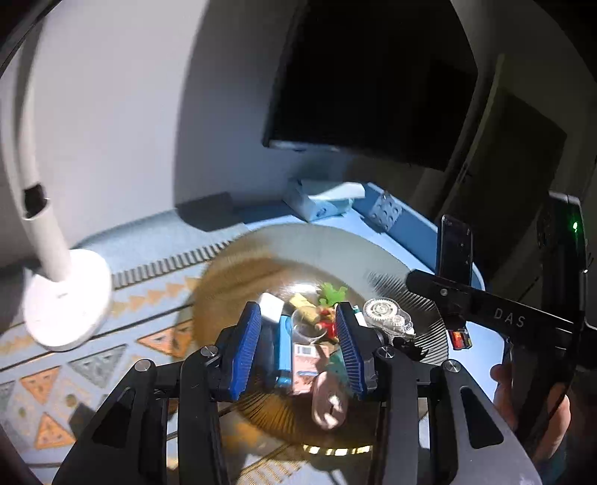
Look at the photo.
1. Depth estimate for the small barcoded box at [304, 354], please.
Close to 21.2 centimeters.
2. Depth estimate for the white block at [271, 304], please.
Close to 23.9 centimeters.
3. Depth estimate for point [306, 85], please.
Close to 22.7 centimeters.
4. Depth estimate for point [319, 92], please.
Close to 24.4 centimeters.
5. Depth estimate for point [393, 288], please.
Close to 28.9 centimeters.
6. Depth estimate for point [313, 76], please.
Close to 22.3 centimeters.
